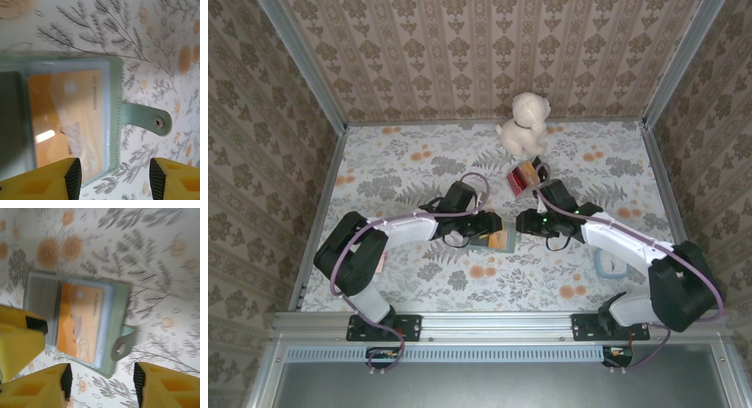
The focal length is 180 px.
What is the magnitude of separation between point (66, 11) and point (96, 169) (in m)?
0.129

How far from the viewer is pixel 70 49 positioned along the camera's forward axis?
0.413ft

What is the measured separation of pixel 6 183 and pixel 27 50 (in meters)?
0.071

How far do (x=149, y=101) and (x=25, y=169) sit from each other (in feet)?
0.461

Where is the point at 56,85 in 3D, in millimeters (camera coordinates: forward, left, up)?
(114, 27, 9)

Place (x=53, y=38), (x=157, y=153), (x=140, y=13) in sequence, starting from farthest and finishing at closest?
(x=157, y=153), (x=140, y=13), (x=53, y=38)

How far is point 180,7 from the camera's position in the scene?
211 millimetres

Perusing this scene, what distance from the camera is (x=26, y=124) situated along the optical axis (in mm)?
104

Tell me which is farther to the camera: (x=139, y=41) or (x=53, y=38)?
(x=139, y=41)

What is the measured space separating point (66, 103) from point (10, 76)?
0.124 ft

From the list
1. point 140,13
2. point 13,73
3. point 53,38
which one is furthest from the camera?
point 140,13

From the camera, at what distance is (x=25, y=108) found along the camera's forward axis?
0.103m

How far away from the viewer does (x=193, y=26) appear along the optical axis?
243 mm

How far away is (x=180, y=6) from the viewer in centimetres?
21.2

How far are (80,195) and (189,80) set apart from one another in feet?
0.706

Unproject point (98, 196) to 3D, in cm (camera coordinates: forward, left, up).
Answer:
(17.1, 0.2, -9.1)

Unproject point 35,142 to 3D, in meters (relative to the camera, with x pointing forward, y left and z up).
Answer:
(0.110, 0.038, -0.025)

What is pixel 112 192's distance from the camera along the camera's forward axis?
184 millimetres

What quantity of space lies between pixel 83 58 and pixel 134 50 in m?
0.060

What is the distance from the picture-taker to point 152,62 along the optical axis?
0.192 metres

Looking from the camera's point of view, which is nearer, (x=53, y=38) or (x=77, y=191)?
(x=77, y=191)

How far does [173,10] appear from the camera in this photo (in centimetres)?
20.2

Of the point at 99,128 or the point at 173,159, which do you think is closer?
the point at 99,128
